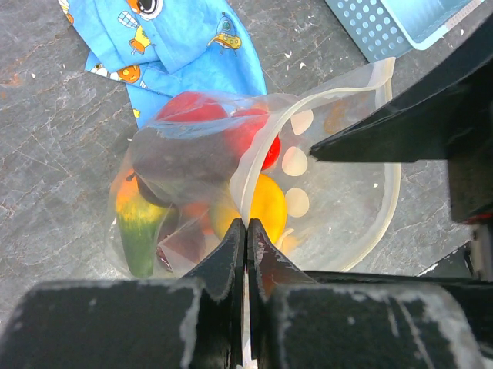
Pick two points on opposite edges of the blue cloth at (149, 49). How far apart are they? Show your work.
True span: about 18.9 cm
Edges: (85, 67), (242, 25)
Span in pixels = sqrt((242 - 85)^2 + (67 - 25)^2) = 163 px
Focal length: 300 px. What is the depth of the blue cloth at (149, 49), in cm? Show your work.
Depth = focal length * true span / span in pixels = 300 * 18.9 / 163 = 34.8 cm
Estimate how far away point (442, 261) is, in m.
0.46
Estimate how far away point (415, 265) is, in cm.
44.6
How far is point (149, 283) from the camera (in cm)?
3.4
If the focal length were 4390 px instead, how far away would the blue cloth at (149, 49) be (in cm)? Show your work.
Depth = focal length * true span / span in pixels = 4390 * 18.9 / 163 = 509.0 cm
